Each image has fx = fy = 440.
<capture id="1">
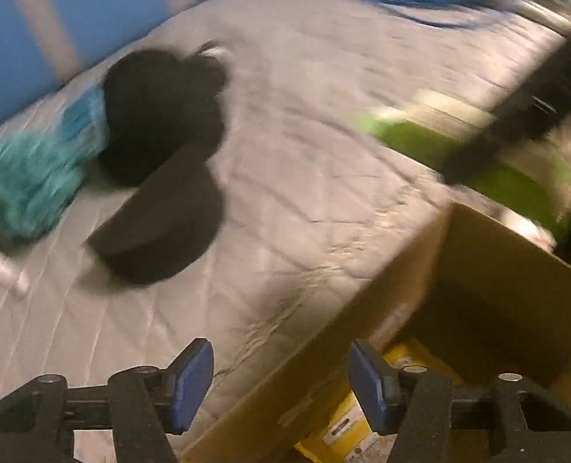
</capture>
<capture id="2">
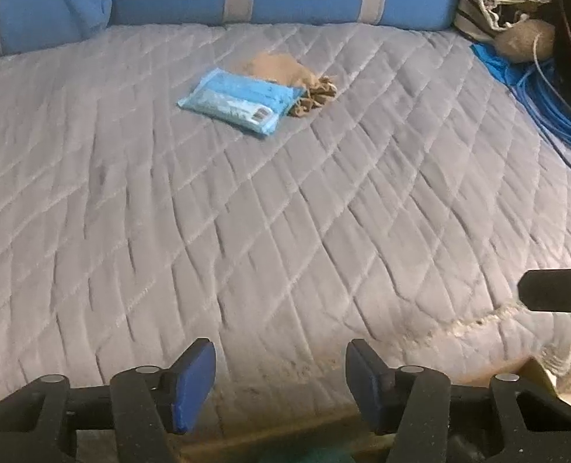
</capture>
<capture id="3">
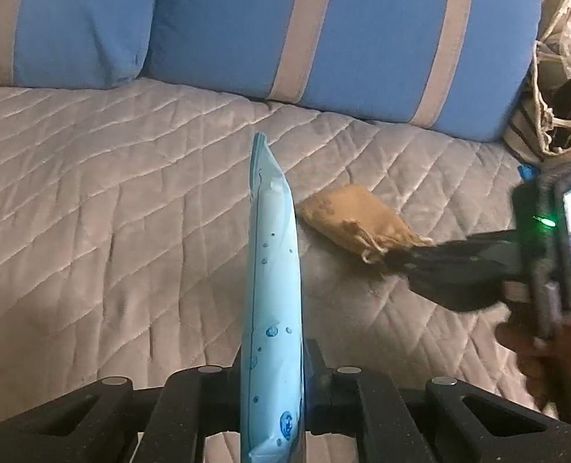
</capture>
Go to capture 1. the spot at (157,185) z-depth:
0.332 m.
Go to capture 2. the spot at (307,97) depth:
0.483 m.
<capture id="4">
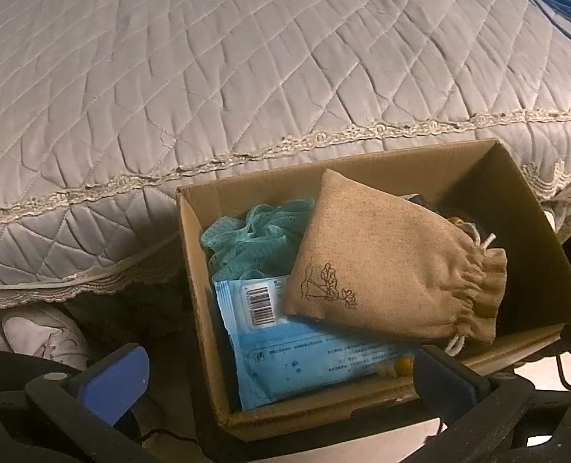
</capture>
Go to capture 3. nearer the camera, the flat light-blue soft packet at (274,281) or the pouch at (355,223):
The flat light-blue soft packet.
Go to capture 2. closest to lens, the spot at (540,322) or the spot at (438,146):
The spot at (540,322).
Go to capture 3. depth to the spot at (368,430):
0.073 m.
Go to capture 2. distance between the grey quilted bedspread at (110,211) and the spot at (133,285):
0.081 m.
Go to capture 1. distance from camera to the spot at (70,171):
0.412 m.
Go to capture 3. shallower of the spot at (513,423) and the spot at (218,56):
The spot at (513,423).
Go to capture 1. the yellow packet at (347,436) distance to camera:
0.312 m.
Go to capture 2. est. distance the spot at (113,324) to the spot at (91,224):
0.098 m.
